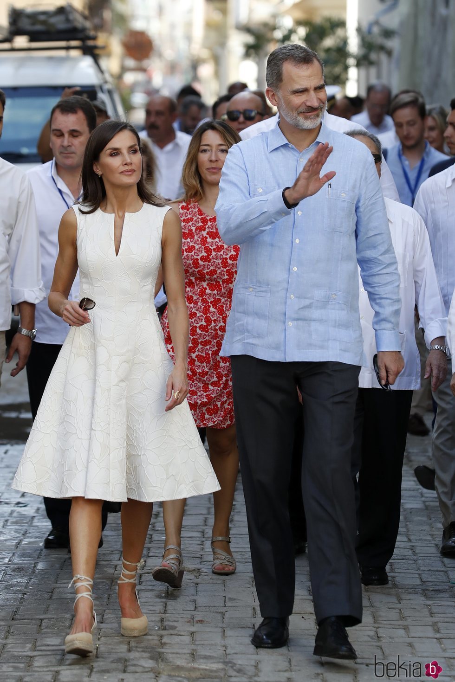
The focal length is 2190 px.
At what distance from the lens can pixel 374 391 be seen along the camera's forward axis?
1036 cm

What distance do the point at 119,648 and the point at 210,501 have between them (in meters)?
4.89

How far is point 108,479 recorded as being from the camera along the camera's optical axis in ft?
28.7

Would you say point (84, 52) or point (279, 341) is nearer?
point (279, 341)

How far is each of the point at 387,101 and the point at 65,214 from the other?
15.9m

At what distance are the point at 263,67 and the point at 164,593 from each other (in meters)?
51.0

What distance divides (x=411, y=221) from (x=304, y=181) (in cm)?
271

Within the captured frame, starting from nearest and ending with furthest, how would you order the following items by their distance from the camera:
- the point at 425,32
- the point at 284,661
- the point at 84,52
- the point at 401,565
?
the point at 284,661
the point at 401,565
the point at 84,52
the point at 425,32

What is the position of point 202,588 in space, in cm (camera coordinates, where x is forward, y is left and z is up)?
(1035, 12, -117)

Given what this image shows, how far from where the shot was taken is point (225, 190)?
873cm

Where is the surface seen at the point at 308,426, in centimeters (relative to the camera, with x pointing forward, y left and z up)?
(865, -32, -34)

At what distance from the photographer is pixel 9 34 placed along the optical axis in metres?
26.9

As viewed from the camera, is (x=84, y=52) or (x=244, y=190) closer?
(x=244, y=190)

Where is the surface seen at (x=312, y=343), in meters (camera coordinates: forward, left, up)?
(8.48, -0.33, -0.01)

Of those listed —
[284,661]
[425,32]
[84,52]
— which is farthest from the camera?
[425,32]

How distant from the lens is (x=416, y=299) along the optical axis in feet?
35.2

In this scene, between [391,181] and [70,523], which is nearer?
[70,523]

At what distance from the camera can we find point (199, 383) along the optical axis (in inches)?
445

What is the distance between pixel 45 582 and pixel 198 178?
242cm

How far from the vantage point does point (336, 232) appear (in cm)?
860

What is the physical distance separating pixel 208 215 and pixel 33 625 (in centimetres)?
295

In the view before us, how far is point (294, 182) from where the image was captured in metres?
8.34

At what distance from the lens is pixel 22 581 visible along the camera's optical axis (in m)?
10.4
